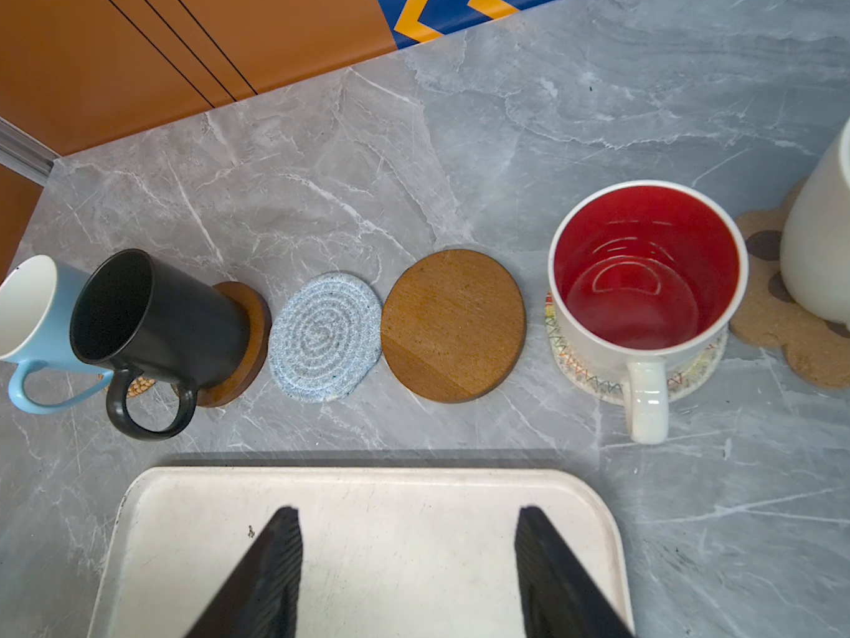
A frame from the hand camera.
Which one is less far from the gripper tips: the grey-blue crocheted coaster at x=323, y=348 or the wooden disc at x=451, y=333?
wooden disc

